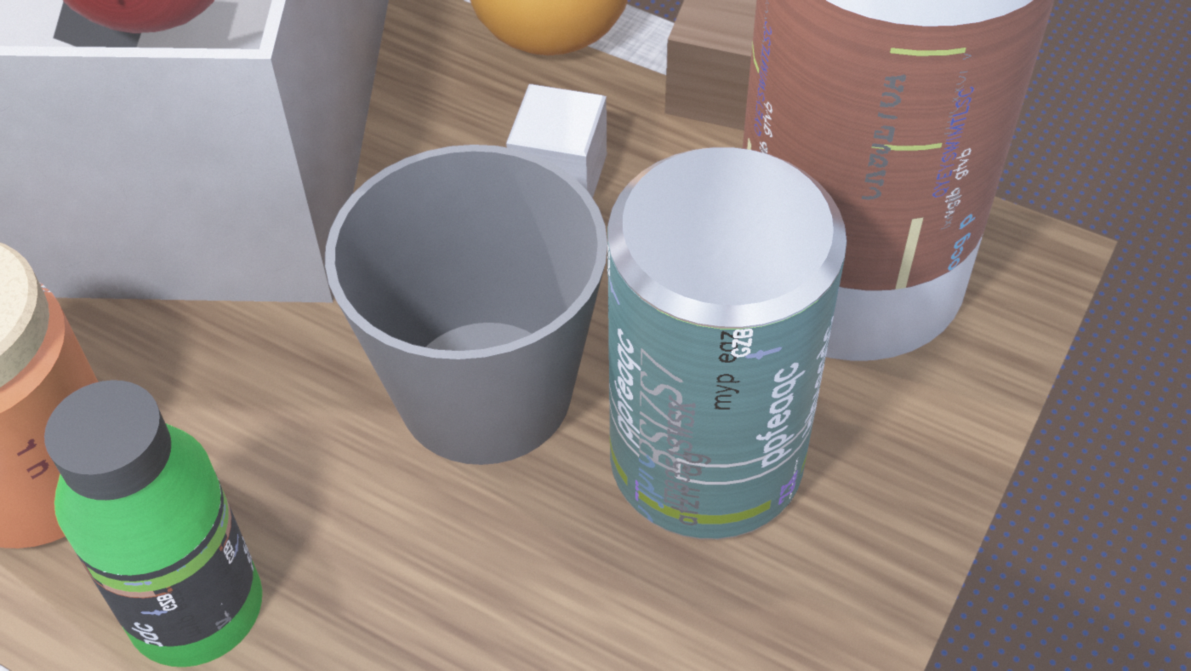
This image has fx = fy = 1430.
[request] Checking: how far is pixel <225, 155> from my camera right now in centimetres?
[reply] Approx. 48cm.
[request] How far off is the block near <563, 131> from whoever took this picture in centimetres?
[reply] Approx. 54cm.
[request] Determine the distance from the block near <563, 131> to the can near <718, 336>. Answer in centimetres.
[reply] Approx. 18cm.
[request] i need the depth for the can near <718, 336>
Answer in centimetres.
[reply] Approx. 38cm.
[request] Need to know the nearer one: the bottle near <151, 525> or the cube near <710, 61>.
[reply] The bottle.
